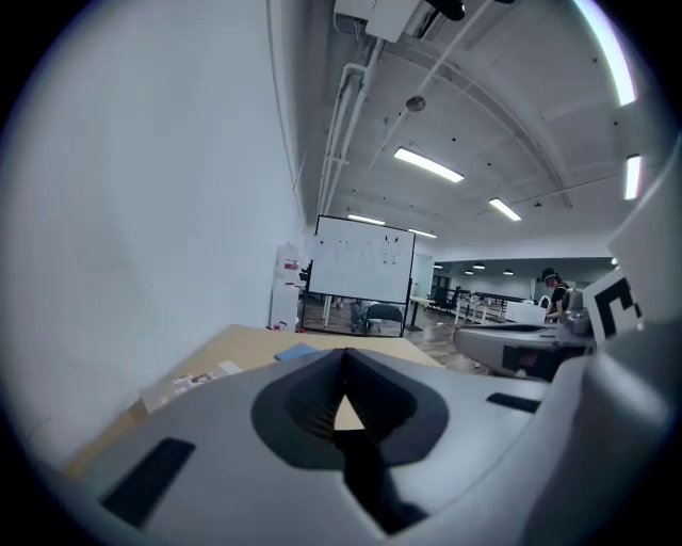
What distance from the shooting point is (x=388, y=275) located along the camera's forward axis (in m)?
1.798

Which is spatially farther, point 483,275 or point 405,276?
point 483,275

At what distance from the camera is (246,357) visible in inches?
19.18

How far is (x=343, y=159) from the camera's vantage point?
1.984m

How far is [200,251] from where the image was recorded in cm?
45.9

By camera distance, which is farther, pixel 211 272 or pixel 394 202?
pixel 394 202

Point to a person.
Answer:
(554, 293)

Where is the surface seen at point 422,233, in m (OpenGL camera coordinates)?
(2.726, 1.317, -4.995)

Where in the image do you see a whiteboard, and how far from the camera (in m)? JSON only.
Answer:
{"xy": [362, 266], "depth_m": 1.776}

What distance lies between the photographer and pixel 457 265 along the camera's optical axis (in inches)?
183.83

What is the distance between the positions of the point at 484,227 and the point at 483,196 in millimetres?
1193

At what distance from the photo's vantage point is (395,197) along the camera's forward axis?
4497 millimetres

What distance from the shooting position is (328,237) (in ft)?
5.716

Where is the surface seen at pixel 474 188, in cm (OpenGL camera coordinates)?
(323.3, 203.9, -297.3)

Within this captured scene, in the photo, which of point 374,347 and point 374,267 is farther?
point 374,267

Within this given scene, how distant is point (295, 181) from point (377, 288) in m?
1.700

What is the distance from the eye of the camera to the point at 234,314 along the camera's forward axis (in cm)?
79.2

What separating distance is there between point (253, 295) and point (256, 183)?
29.82 inches

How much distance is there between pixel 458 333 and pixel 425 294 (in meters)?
5.462
